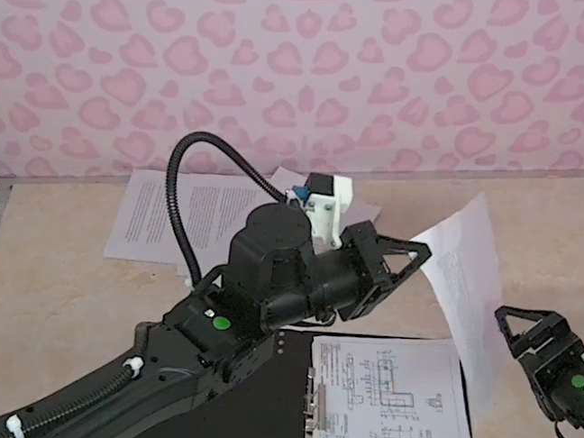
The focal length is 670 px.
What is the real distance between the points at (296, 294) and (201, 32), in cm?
58.1
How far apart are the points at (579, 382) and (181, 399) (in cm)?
43.0
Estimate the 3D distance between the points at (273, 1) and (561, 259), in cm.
62.7
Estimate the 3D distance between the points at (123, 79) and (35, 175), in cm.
29.1
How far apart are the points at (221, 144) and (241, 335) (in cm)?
20.4
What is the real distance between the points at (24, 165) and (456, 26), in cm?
79.5
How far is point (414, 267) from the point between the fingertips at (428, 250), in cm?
3.5
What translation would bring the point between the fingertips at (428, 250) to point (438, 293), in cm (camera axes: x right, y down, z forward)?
0.9, 4.5, -0.6
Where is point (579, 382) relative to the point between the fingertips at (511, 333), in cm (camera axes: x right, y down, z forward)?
2.9, 3.5, -11.9
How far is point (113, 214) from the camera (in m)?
1.188
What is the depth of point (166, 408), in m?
0.543
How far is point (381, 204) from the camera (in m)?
1.179
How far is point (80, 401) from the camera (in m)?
0.492
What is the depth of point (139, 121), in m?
1.175
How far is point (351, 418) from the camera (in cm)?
93.1
